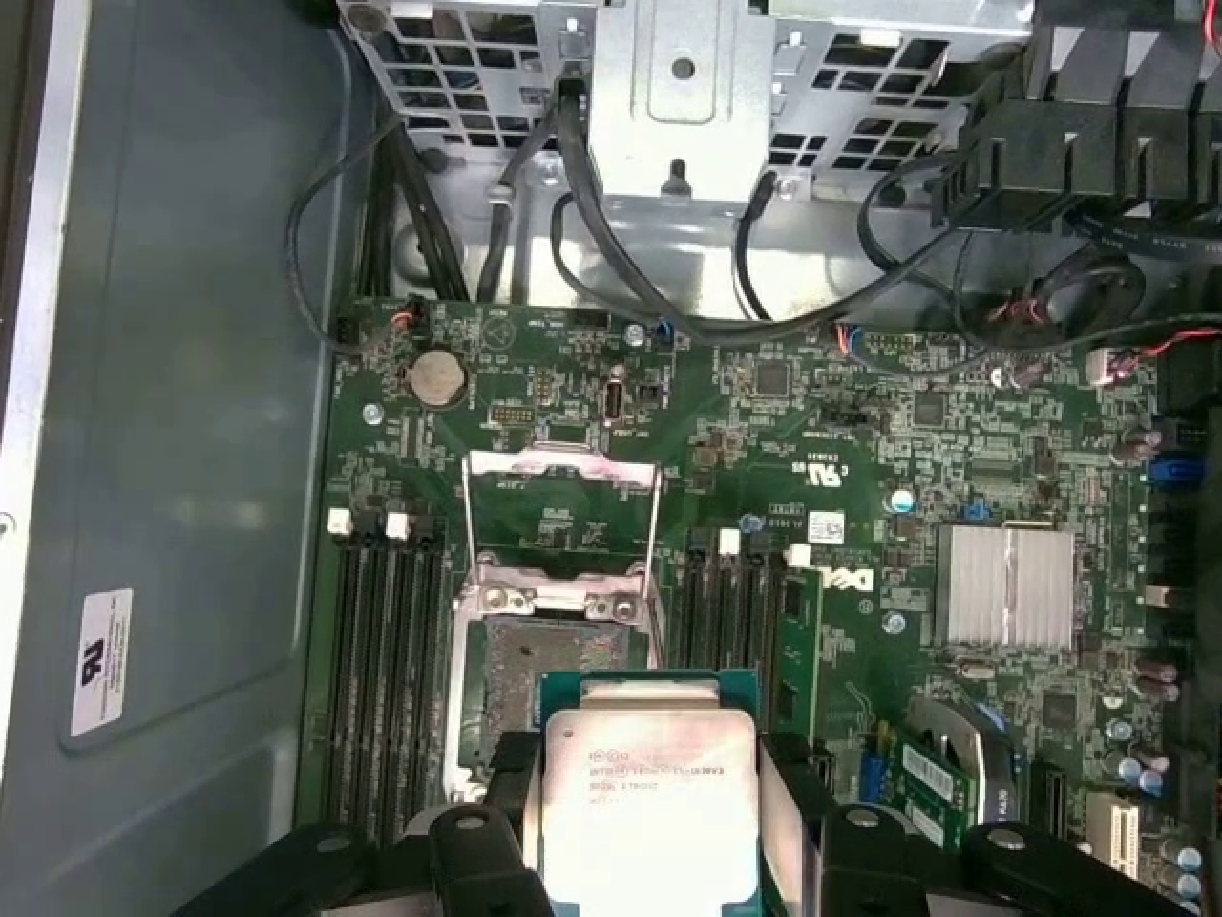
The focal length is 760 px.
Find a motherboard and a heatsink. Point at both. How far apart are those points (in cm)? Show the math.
Motherboard: at (566, 488), depth ≈ 27.8 cm
Heatsink: at (1003, 577), depth ≈ 26.2 cm
Gap across the image ≈ 15.6 cm
Depth gap = 27.8 − 26.2 = 1.6 cm
Total distance = √(gap across the image² + depth gap²) = √(15.6² + 1.6²) = 15.7 cm
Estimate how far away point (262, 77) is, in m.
0.218
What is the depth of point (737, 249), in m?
0.286
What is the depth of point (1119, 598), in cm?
27.2
